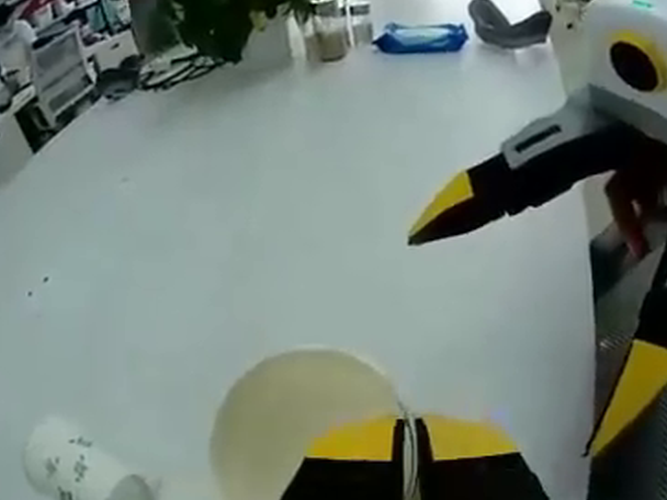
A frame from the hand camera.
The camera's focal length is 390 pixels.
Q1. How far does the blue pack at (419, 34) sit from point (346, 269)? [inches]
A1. Somewhere around 22.1in.

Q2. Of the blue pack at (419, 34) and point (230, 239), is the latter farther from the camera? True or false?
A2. false

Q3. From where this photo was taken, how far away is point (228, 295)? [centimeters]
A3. Close to 33.7cm.

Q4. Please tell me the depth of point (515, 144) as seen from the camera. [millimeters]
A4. The depth is 185mm.

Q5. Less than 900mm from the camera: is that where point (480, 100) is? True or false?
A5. true

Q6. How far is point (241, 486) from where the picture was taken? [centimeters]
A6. 10.8cm or so.

